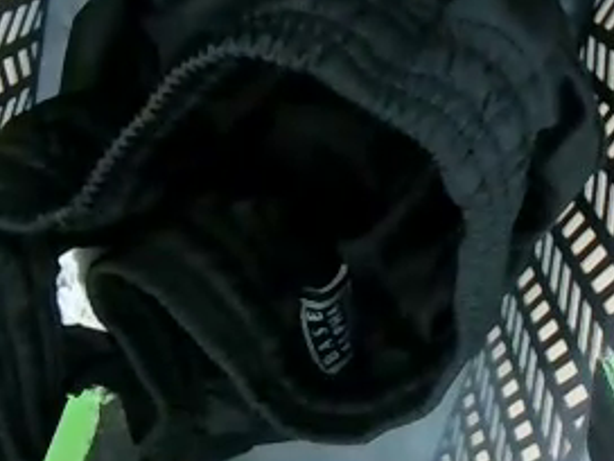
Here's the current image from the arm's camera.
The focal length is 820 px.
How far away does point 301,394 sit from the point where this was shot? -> Roughly 24.0cm from the viewpoint.
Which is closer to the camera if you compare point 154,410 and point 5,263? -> Point 5,263 sits closer.
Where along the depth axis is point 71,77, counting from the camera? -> Point 71,77 sits about 27.0cm away.
